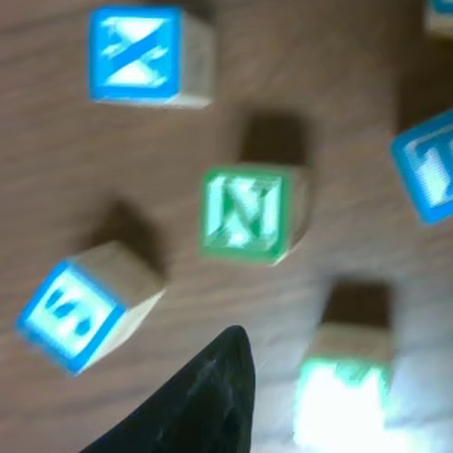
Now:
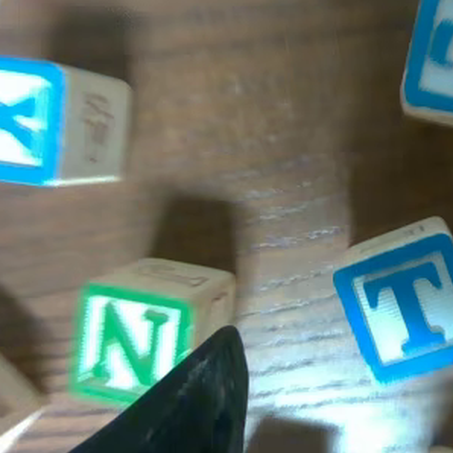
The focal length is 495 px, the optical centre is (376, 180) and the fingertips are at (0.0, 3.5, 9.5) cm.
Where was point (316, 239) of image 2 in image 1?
[369, 136]
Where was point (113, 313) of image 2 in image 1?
[229, 188]
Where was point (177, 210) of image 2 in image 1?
[257, 126]
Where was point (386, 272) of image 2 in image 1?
[431, 135]
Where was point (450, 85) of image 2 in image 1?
out of view
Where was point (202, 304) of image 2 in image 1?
[294, 180]
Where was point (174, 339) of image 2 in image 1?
[276, 203]
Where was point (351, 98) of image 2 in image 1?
[385, 25]
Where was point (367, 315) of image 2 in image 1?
[418, 171]
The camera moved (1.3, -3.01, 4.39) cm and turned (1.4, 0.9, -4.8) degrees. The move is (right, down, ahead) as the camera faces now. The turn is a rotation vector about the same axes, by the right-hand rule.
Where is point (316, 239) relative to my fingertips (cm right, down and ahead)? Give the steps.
Same point in image 1: (369, 136)
Lens distortion: small
Corrected for the turn = (369, 136) rotated by (-1.4, -0.9, 4.8) degrees = (364, 147)
Disparity in y = 147 − 239 = -92 px
Pixels from centre = 147 − 180 = -33 px
Depth = (focal length × move down − pixels from centre × move ahead) / disparity = (495 × (-3.01) − (-33) × 4.39) / (-92) = (-1489.95 − (-144.87)) / (-92) = -1345.08 / (-92) = 14.6 cm
Right of the camera = (x − centre x) × depth / focal length = (316 − 376) × 14.6 / 495 = -1.8 cm
Down from the camera = (y − centre y) × depth / focal length = (239 − 180) × 14.6 / 495 = 1.7 cm
From the fingertips = (right, down, depth) − fingertips = (-1.8, 1.7, 14.6) − (0.0, 3.5, 9.5) = (-1.8, -1.8, 5.1) cm
Between the fingers? no
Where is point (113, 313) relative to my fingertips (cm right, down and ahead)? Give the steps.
Same point in image 1: (229, 188)
Lens distortion: small
Corrected for the turn = (229, 188) rotated by (-1.4, -0.9, 4.8) degrees = (220, 187)
Disparity in y = 187 − 313 = -126 px
Pixels from centre = 187 − 180 = 7 px
Depth = (focal length × move down − pixels from centre × move ahead) / disparity = (495 × (-3.01) − 7 × 4.39) / (-126) = (-1489.95 − 30.73) / (-126) = -1520.68 / (-126) = 12.1 cm
Right of the camera = (x − centre x) × depth / focal length = (113 − 376) × 12.1 / 495 = -6.4 cm
Down from the camera = (y − centre y) × depth / focal length = (313 − 180) × 12.1 / 495 = 3.3 cm
From the fingertips = (right, down, depth) − fingertips = (-6.4, 3.3, 12.1) − (0.0, 3.5, 9.5) = (-6.4, -0.2, 2.6) cm
Between the fingers? no
